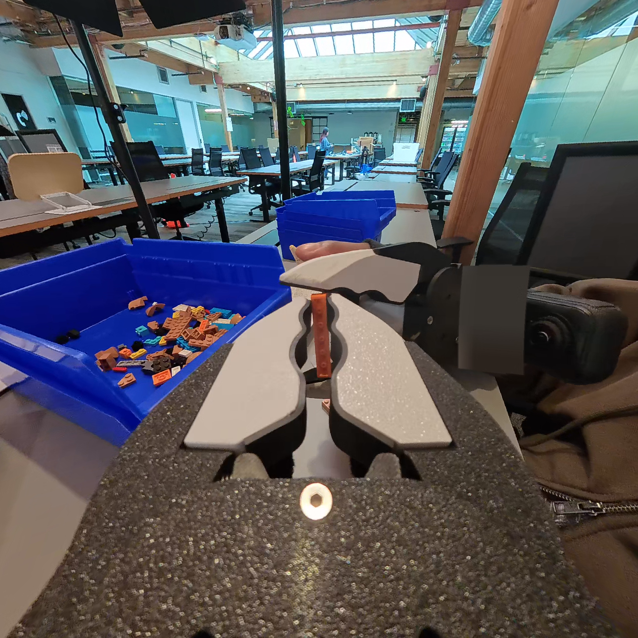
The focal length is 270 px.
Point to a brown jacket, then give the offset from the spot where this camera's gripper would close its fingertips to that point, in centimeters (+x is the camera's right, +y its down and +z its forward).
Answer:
(604, 449), offset (25.0, 12.3, 9.0)

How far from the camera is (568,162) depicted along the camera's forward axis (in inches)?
24.11

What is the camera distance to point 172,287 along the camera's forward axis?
404mm

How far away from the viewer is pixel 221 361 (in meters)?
0.087

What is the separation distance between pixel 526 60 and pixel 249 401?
1824 millimetres

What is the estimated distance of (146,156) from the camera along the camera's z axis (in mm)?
2714

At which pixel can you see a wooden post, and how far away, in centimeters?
(490, 138), 129.2 centimeters

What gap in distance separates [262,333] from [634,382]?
1.152ft

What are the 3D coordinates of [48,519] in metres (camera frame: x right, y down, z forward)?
(-0.214, 0.158, 0.211)

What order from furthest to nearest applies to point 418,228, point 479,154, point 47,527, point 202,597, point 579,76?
1. point 579,76
2. point 479,154
3. point 418,228
4. point 47,527
5. point 202,597

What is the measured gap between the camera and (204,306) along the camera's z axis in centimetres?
39.5

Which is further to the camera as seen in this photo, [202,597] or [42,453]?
[42,453]

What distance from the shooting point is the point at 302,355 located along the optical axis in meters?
0.105

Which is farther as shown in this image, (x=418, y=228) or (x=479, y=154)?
(x=479, y=154)

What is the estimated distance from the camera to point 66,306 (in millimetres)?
353

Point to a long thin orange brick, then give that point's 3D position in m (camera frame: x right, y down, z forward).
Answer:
(321, 338), at (0.001, 0.011, 0.148)

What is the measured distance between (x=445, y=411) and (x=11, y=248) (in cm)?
193.4

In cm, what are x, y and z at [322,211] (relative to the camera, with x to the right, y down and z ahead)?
(1.1, -30.3, 75.3)

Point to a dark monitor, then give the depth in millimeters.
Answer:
(586,214), 624 millimeters

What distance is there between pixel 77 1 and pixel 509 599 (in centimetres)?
91.2

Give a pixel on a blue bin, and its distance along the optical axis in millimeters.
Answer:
(86, 379), 167 millimeters

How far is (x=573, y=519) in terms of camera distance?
22.1cm
